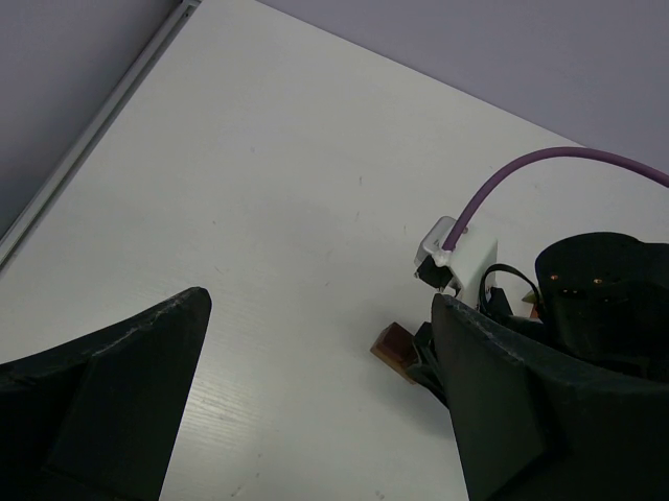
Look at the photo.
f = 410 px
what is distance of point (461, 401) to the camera I'd estimate 4.5 inches.
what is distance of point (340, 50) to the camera I'd estimate 24.8 inches.
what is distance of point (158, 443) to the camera I'd estimate 4.3 inches.
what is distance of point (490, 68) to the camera I'd estimate 25.1 inches.
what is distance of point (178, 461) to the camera I'd estimate 13.5 inches.
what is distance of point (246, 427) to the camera I'd estimate 14.5 inches.
